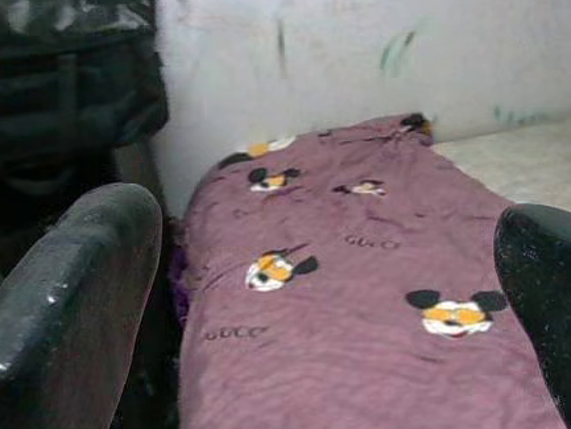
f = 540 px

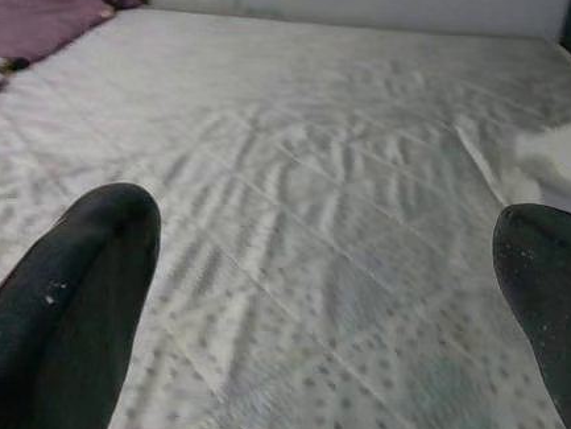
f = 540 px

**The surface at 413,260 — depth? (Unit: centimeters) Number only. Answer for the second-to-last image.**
86

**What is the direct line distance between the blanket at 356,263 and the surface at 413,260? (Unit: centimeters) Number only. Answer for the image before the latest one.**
9

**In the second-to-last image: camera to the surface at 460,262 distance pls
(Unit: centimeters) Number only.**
83

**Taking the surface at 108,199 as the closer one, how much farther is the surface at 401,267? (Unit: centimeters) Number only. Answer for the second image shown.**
46

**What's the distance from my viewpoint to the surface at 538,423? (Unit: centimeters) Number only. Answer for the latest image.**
40

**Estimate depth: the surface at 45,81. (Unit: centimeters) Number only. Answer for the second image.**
91

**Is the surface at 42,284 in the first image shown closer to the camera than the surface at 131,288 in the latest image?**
yep

